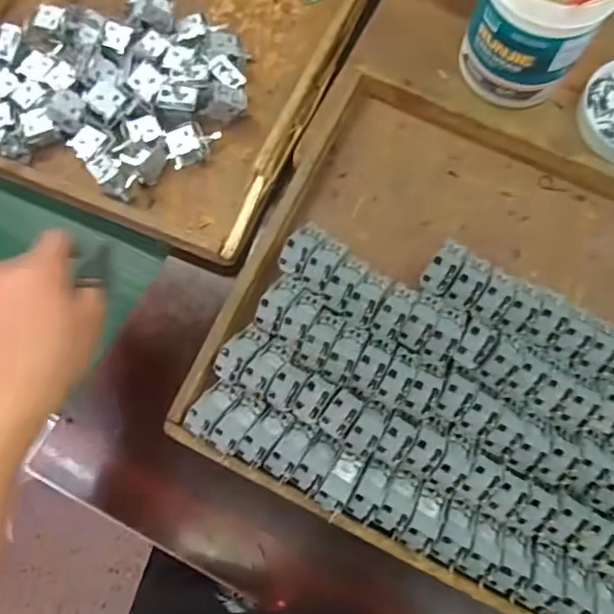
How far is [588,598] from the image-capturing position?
1.329 ft

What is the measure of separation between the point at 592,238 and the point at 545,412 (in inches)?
7.10

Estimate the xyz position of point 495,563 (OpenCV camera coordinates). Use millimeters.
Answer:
(144, 196, 411)

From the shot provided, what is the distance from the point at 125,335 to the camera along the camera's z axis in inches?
21.63

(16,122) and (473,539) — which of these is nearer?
(473,539)

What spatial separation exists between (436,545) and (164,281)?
1.130ft

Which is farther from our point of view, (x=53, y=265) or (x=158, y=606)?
(x=158, y=606)

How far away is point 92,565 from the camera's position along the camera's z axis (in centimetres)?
111.1

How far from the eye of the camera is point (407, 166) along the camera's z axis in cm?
53.5

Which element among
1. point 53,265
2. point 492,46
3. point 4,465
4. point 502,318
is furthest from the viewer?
point 492,46

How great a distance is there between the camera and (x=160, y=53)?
22.84 inches

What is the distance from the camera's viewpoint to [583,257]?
509 mm

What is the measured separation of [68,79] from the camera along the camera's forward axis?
1.914 ft

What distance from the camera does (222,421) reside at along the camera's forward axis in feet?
1.474

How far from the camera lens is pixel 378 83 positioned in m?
0.532

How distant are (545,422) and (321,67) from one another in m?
0.418

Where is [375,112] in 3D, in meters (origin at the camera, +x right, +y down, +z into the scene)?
(0.069, -0.193, 0.539)

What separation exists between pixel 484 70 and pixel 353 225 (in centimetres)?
20.3

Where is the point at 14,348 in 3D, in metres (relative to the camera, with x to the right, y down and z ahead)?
(-0.194, 0.027, 0.366)

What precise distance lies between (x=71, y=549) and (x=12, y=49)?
941 millimetres

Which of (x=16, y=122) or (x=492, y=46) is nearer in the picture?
(x=492, y=46)

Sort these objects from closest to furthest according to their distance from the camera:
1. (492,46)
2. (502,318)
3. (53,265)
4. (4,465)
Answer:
(4,465), (53,265), (502,318), (492,46)

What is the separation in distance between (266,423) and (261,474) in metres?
0.042
